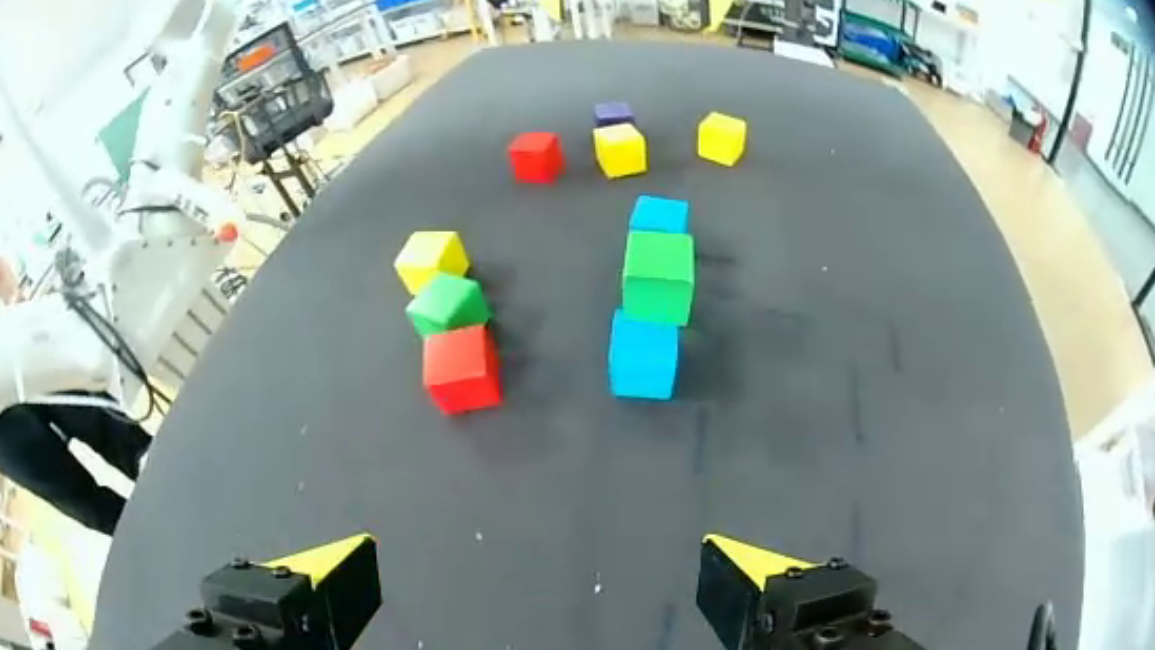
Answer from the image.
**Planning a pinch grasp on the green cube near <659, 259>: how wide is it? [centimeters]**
2.8

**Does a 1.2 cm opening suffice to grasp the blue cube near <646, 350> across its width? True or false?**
False

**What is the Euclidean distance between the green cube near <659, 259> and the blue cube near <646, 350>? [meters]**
0.040

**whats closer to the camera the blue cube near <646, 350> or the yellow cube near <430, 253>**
blue cube

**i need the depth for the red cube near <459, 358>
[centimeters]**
20.5

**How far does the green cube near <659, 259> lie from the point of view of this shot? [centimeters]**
17.8

